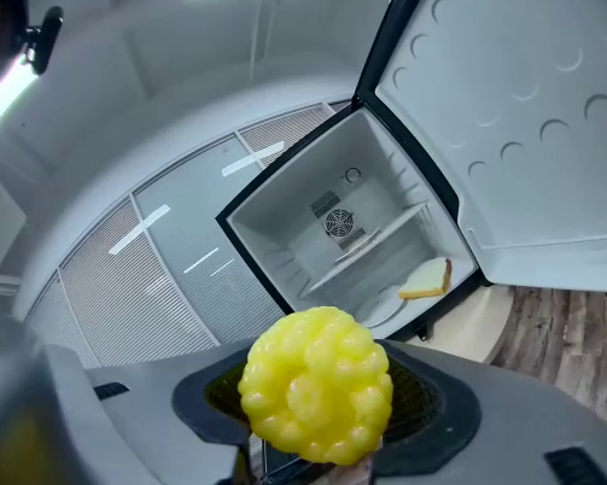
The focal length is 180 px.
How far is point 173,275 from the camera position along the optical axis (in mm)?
1255

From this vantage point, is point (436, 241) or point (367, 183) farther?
point (367, 183)

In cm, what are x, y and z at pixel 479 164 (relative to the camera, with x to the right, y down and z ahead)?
(23.9, -11.3, 17.6)

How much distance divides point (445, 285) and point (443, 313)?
0.07 metres

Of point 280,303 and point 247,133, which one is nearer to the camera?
point 280,303

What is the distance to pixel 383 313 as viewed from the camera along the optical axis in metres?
0.39

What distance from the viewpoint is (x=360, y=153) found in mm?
467

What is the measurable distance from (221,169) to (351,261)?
5.197 ft

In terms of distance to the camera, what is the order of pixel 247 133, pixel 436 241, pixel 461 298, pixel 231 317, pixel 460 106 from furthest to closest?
1. pixel 247 133
2. pixel 231 317
3. pixel 436 241
4. pixel 461 298
5. pixel 460 106

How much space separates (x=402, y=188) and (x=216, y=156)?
5.565 feet

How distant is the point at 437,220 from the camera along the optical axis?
331 millimetres

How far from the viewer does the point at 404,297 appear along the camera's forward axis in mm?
366

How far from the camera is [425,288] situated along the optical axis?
32.3cm

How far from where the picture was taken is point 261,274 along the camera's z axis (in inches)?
15.09

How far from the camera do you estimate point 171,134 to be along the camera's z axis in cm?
151.2

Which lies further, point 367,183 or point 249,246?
point 367,183

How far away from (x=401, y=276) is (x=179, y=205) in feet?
5.46

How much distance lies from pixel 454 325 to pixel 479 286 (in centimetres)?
11.4

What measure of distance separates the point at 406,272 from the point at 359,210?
23.9cm

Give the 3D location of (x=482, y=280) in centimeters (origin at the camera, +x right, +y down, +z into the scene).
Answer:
(37.7, 7.8, 27.8)

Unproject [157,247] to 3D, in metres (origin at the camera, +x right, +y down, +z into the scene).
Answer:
(-1.173, 0.031, 1.279)

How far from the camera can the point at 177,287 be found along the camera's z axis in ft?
4.06

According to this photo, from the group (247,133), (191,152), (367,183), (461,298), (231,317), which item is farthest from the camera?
(247,133)
